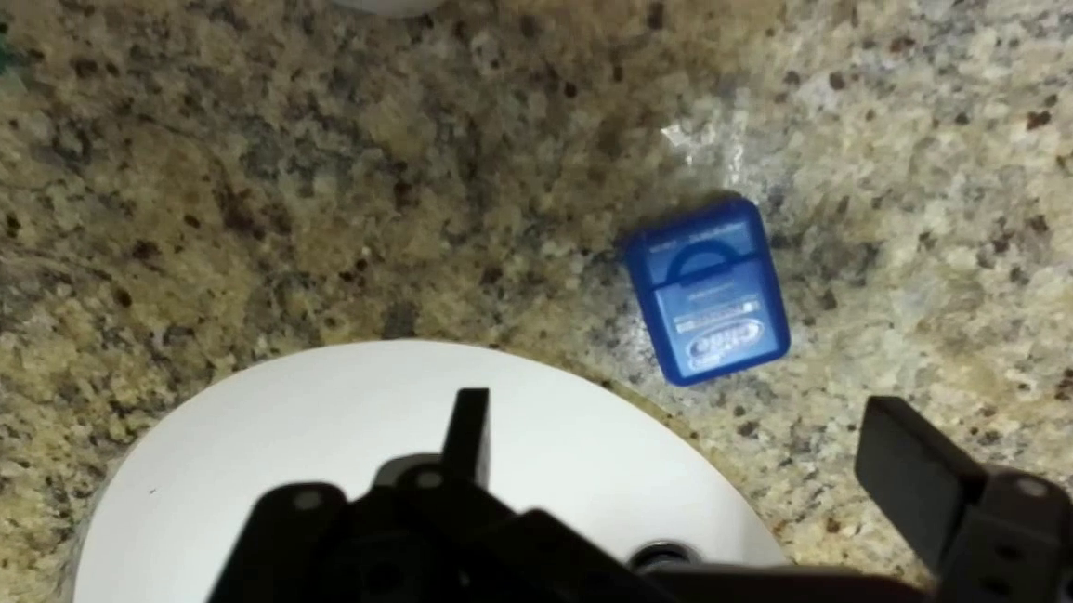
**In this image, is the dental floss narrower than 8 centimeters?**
Yes

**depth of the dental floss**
19.8 centimeters

